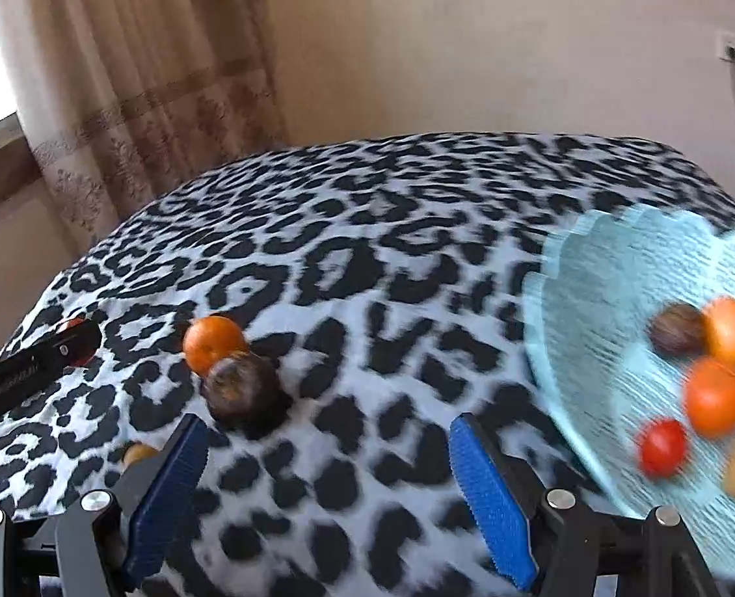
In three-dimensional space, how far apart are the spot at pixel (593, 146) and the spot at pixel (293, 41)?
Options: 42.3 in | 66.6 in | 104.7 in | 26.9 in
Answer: 42.3 in
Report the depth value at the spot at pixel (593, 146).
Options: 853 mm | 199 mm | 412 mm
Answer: 412 mm
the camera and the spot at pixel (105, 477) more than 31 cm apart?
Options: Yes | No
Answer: No
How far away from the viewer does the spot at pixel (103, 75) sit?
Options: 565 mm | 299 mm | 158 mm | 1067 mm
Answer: 565 mm
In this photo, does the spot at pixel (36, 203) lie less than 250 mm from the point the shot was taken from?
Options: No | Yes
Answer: No
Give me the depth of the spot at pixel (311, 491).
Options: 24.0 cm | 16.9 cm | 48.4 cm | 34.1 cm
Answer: 16.9 cm
